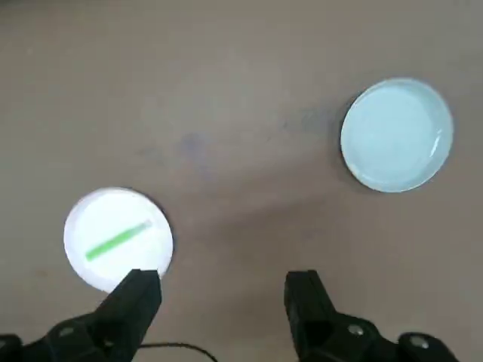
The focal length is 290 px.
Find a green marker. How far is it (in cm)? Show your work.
Position in the image: (117, 239)
Edge pixels: (86, 258), (149, 221)
Size in the image = √((149 - 86)² + (258 - 221)²) = 73 px
Actual size ≈ 13.1 cm
Depth = focal length · actual size / size in the image = 290 · 13.1 / 73 = 52.0 cm
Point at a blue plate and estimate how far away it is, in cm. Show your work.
Position in the image: (397, 135)
Edge pixels: (354, 177), (437, 94)
Size in the image = √((437 - 354)² + (177 - 94)²) = 117 px
Actual size ≈ 19.0 cm
Depth = focal length · actual size / size in the image = 290 · 19.0 / 117 = 47.1 cm
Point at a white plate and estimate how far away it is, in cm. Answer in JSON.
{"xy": [85, 266], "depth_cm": 50.8}
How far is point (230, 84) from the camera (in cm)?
47.9
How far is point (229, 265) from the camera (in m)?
0.518
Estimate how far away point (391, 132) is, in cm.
48.9
